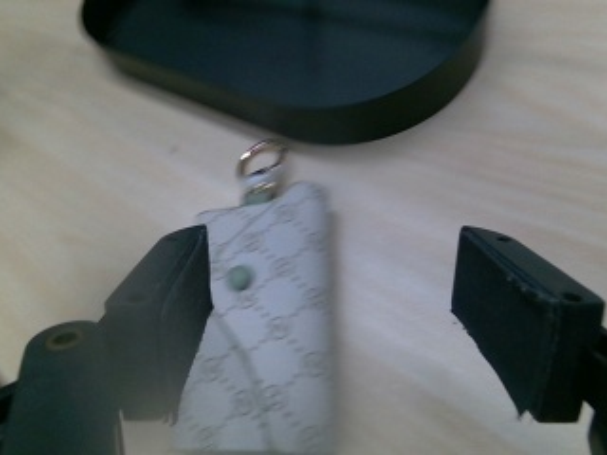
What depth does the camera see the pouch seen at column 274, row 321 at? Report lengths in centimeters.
~15 centimeters
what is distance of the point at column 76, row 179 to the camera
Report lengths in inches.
~10 inches
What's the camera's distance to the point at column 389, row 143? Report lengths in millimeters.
~209 millimeters
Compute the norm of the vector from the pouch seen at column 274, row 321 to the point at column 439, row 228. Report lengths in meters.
~0.08 meters
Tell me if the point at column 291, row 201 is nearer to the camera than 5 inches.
no
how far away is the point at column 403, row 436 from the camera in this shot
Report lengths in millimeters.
~150 millimeters
